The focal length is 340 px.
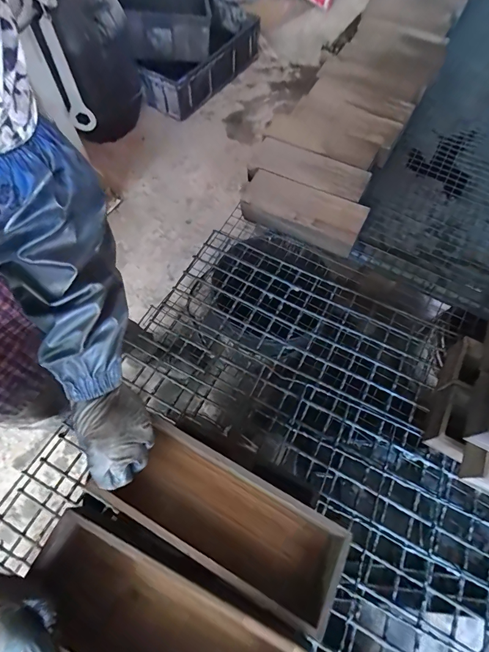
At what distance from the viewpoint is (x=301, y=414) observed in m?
0.643

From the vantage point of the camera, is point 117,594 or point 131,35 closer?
point 117,594

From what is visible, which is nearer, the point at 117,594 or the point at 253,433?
the point at 117,594

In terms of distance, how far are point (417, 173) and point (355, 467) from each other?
77.4 centimetres

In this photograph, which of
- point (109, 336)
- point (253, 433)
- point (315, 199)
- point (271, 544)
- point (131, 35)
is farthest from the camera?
point (131, 35)

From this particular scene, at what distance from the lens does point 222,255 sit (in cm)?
80.8

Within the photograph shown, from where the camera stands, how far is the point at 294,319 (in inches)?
28.84

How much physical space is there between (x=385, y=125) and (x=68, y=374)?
0.923m

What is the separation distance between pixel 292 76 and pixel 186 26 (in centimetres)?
65.1

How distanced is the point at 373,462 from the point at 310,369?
0.200 metres

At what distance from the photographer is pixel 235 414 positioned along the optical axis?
2.107 ft

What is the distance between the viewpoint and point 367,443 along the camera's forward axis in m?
0.626

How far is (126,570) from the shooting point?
0.395 m

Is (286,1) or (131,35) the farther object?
(286,1)

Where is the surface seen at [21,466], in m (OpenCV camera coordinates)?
(-0.625, 0.393, 0.964)

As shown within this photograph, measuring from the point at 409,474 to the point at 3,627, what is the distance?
23.10 inches

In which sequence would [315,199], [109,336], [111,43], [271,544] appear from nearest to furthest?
[109,336] → [271,544] → [315,199] → [111,43]

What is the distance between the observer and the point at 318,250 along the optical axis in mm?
800

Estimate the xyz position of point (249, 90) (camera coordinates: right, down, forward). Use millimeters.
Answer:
(24, -1192, 1707)

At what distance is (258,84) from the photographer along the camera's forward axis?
5.717 feet

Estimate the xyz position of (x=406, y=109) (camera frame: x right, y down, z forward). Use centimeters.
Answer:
(42.4, -56.3, 87.8)

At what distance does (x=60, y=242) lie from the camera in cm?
31.6

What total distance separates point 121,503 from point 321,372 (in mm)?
440
